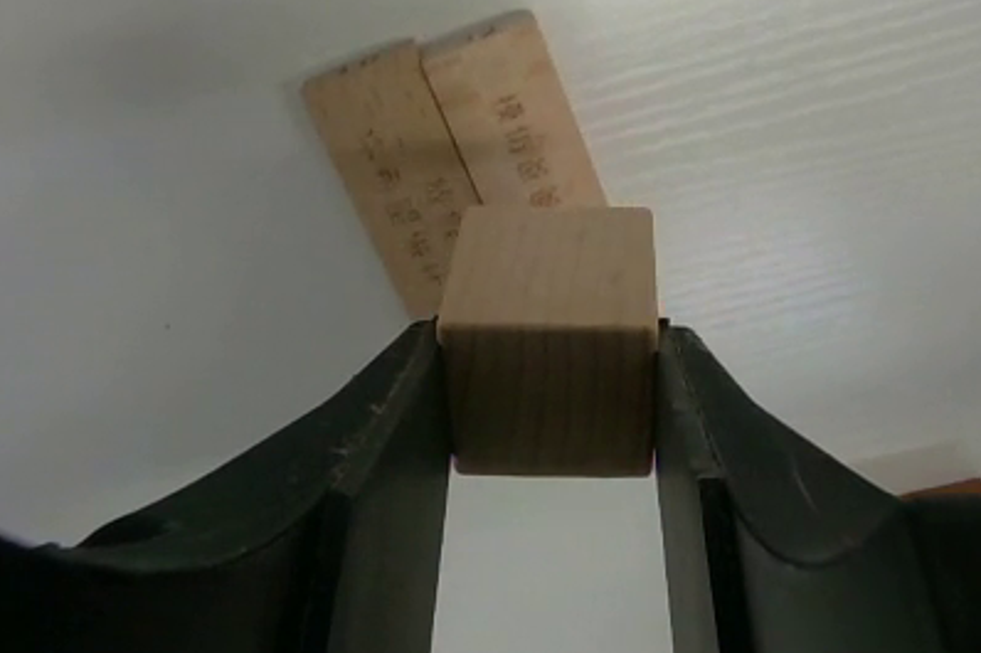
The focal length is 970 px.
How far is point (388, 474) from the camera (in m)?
0.10
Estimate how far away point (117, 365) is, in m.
0.22
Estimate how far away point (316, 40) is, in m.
0.20
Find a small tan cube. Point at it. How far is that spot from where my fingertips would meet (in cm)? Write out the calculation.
Where the fingertips would meet: pixel (552, 338), depth ~ 14.9 cm
Small tan cube: pixel (550, 292), depth ~ 13.3 cm
Ahead = object depth - fingertip depth = 13.3 - 14.9 = -1.6 cm
Right of the fingertips ~ 0.1 cm
Down from the fingertips ~ -0.8 cm
Total distance = sqrt(ahead**2 + right**2 + down**2) = sqrt((-1.6)**2 + 0.1**2 + (-0.8)**2) = 1.8 cm
